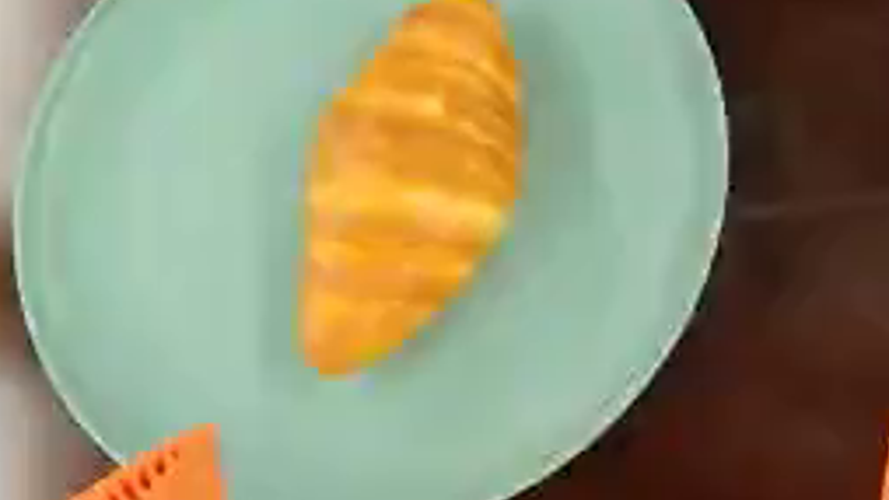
Q: If you put the green plate at [138, 208] next to the croissant on a table, which would be longer?
A: the green plate
Q: In terms of the image's left and right, which way does the croissant go to reach the green plate at [138, 208]?
A: left
